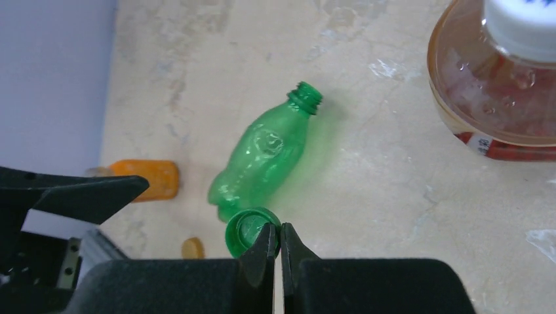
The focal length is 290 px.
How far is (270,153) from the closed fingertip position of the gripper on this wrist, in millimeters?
118

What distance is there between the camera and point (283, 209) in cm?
31.2

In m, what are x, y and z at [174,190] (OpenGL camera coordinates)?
(-0.164, -0.046, -0.430)

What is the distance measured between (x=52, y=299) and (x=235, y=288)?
25.2 cm

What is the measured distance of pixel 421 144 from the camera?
0.23 meters

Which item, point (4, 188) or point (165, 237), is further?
point (165, 237)

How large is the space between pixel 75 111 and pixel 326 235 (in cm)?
61.9

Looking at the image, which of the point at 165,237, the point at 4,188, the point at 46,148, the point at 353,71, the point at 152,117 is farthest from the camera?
the point at 46,148

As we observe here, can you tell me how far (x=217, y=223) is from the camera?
0.38m

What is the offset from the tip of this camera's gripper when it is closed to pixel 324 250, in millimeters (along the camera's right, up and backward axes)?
(43, -53, -133)

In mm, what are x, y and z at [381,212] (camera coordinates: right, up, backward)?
(85, -45, -246)

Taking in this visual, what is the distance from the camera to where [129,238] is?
1.783 ft

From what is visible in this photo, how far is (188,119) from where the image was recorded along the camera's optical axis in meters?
0.43

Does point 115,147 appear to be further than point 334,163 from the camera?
Yes

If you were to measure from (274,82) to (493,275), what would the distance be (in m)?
0.26

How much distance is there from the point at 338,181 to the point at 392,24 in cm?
14.6

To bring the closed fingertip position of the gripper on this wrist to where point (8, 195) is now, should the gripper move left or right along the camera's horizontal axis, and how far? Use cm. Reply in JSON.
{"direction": "left", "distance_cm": 19.7}

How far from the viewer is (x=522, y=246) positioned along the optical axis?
0.19 m

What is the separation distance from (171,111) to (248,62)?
179 millimetres

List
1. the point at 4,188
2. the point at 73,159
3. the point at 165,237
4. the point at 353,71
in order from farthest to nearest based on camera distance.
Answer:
the point at 73,159 → the point at 165,237 → the point at 353,71 → the point at 4,188

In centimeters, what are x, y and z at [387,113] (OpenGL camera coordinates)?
(9.0, 4.1, -24.5)

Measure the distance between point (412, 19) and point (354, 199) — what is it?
16.1cm

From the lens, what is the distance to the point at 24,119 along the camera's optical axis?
0.55 meters

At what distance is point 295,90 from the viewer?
25.7cm

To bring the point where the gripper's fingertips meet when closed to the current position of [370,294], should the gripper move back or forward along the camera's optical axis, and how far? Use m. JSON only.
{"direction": "back", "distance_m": 0.115}

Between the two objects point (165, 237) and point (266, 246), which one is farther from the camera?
point (165, 237)

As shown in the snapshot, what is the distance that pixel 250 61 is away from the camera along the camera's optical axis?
0.35m
